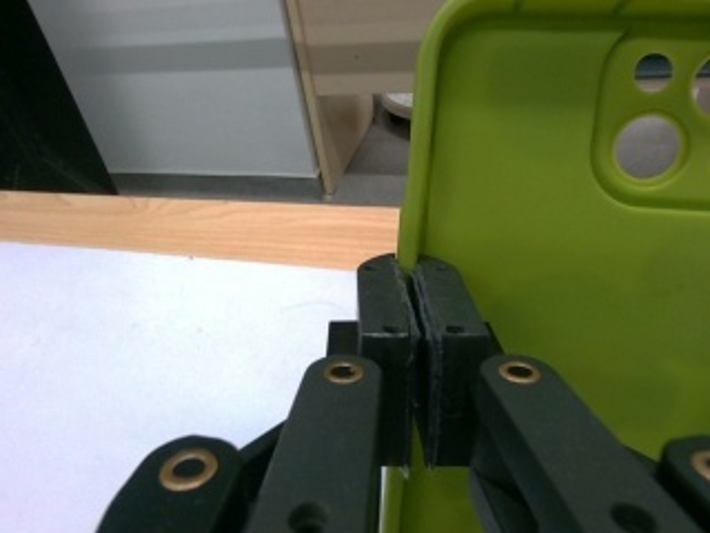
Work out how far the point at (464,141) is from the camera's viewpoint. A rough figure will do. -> Along the camera's viewing axis, the point at (464,141) is 10 centimetres out.
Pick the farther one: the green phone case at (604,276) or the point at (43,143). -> Between the green phone case at (604,276) and the point at (43,143), the more distant from the lens is the point at (43,143).
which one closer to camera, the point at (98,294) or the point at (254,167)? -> Between the point at (98,294) and the point at (254,167), the lens is nearest to the point at (98,294).
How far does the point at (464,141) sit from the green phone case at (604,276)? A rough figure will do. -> A straight line from the green phone case at (604,276) to the point at (464,141) would be 4 centimetres long.
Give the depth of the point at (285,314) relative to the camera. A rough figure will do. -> From the lens, the point at (285,314) is about 26 centimetres away.
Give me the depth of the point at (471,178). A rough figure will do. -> The z-distance from the camera to the point at (471,178) is 10 centimetres.
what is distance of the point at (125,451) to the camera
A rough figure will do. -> From where the picture was taken, the point at (125,451) is about 21 centimetres away.
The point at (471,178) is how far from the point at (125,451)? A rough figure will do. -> As the crow flies, the point at (125,451) to the point at (471,178) is 19 centimetres.
